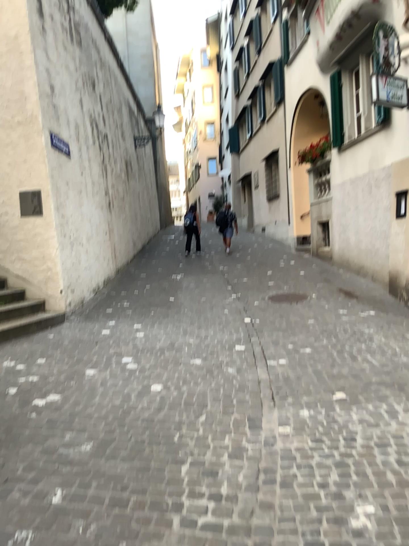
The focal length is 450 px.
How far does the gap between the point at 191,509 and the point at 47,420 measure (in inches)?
54.0

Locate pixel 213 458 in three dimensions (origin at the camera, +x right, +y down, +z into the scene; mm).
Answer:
(53, 1072, 2537)

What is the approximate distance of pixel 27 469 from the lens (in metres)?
2.44

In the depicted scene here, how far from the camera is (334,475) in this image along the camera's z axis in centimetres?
231

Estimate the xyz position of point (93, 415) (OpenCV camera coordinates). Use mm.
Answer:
(-749, 1014, 3086)

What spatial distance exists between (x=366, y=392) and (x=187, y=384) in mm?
1379

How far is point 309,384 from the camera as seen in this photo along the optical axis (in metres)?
3.62

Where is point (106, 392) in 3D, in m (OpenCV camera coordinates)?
(-0.75, 0.97, 3.49)

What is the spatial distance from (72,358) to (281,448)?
240cm

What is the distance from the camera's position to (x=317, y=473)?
2336 mm

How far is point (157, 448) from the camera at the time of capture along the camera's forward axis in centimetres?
266

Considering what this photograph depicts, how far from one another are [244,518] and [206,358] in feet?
7.79

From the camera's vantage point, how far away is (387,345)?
441 cm

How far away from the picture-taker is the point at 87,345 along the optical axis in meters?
4.75

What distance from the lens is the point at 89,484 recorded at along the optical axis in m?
2.30

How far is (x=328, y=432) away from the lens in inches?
109
